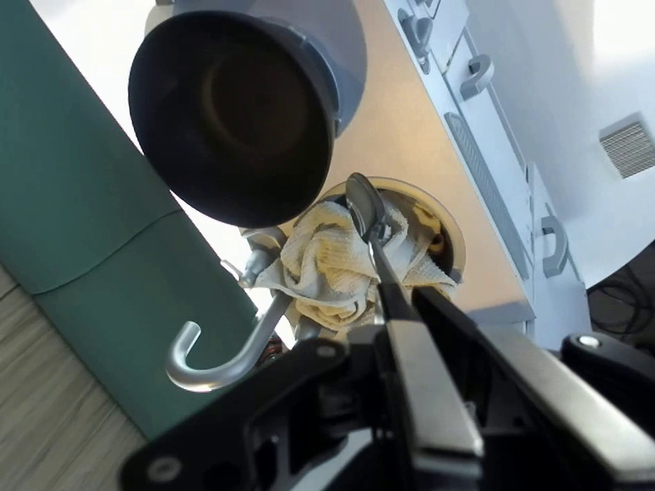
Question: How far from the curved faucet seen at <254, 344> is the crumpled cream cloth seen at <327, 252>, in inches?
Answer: distance from the crumpled cream cloth seen at <327, 252> to the curved faucet seen at <254, 344> is roughly 4.6 inches

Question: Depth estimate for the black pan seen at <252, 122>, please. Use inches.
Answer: From where the picture was taken, the black pan seen at <252, 122> is about 17.4 inches away.

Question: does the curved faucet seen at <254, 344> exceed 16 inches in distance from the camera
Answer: yes

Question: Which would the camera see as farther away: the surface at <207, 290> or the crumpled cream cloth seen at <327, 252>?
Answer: Of the surface at <207, 290> and the crumpled cream cloth seen at <327, 252>, the one with the larger depth is the surface at <207, 290>.

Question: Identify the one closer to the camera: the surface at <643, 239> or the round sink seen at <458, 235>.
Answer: Of the surface at <643, 239> and the round sink seen at <458, 235>, nearest the camera position is the round sink seen at <458, 235>.

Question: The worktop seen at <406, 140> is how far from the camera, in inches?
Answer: From the look of it, the worktop seen at <406, 140> is 17.2 inches from the camera.

